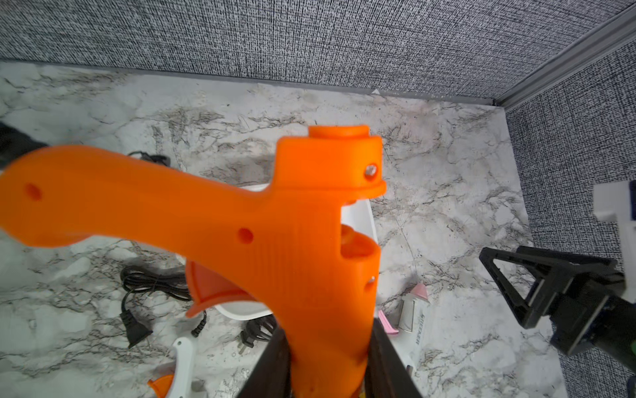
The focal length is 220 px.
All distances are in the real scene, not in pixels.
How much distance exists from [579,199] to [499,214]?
0.15m

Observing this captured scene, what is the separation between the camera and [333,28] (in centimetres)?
35.8

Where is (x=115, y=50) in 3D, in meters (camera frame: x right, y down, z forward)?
(-0.324, -0.221, 0.344)

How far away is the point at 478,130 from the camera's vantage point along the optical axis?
516 mm

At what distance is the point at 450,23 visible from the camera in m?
0.37

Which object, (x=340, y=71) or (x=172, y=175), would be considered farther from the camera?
(x=340, y=71)

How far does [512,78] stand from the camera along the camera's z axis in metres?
0.52

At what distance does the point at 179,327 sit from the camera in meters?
0.32

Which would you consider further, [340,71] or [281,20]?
[340,71]

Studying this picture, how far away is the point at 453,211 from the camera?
1.517 ft

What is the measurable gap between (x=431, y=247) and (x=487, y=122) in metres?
0.33

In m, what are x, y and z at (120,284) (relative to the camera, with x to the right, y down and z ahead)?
(-0.282, 0.104, 0.306)

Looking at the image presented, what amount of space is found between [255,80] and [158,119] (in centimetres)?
16.9

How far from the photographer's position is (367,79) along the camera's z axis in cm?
46.4

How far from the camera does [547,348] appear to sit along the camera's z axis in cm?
46.8

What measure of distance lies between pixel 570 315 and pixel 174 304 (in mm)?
432

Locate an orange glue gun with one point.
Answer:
[292,224]

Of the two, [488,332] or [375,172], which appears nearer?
[375,172]
